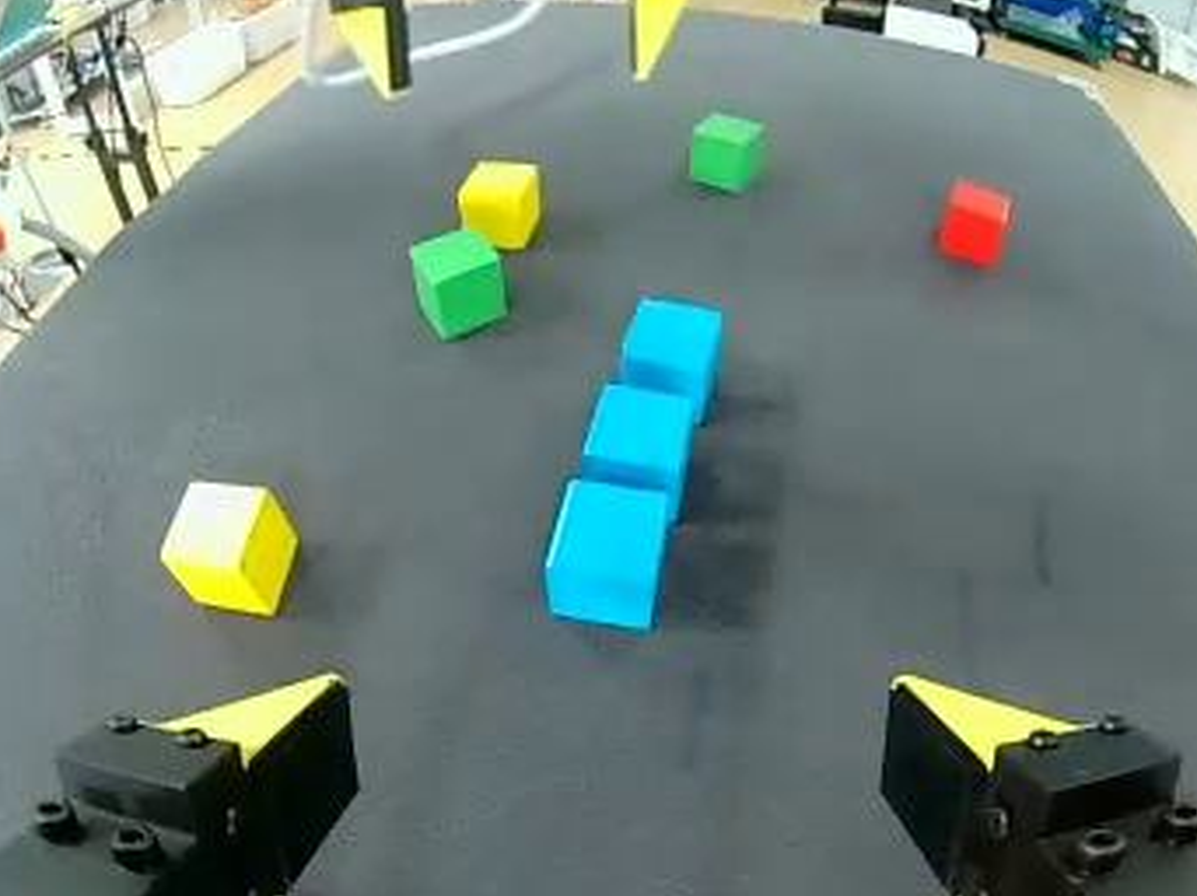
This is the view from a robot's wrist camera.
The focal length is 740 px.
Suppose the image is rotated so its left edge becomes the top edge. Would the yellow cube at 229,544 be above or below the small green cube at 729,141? above
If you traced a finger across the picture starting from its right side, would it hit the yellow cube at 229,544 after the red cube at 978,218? yes
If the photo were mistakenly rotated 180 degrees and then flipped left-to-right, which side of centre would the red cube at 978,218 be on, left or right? right
